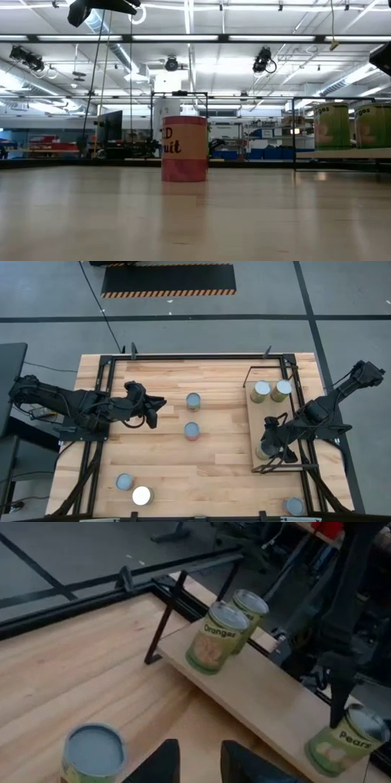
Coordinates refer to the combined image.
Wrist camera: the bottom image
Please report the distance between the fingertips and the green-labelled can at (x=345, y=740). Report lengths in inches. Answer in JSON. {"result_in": 16.5}
